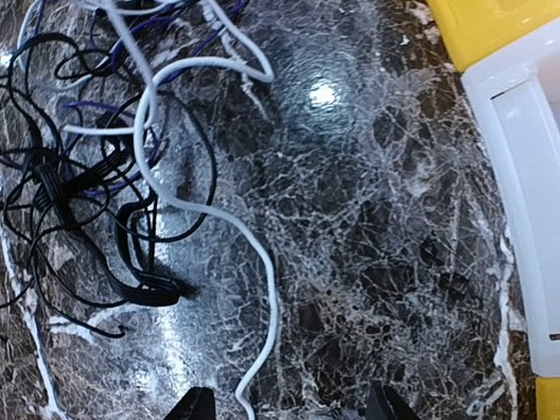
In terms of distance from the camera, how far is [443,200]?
5.65 inches

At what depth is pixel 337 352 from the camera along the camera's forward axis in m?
0.140

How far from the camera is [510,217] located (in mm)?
113

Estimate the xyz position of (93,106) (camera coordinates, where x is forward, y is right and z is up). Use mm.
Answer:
(175, -101, 56)

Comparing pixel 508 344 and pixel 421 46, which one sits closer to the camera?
pixel 508 344

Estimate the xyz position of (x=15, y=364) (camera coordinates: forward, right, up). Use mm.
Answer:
(160, -156, -88)

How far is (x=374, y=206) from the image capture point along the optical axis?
0.483 feet

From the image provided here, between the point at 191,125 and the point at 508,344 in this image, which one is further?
the point at 191,125

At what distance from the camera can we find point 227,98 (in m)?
0.164

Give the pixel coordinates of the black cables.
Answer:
(62, 172)

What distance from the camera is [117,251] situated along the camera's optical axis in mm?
160

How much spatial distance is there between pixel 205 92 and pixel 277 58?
0.125 feet

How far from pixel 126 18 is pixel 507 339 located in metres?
0.260

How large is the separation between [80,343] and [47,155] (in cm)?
9.8

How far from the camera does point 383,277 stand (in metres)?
0.142

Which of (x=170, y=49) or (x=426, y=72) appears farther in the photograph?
(x=170, y=49)

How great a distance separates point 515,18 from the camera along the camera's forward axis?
98 mm

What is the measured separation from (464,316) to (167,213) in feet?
0.451
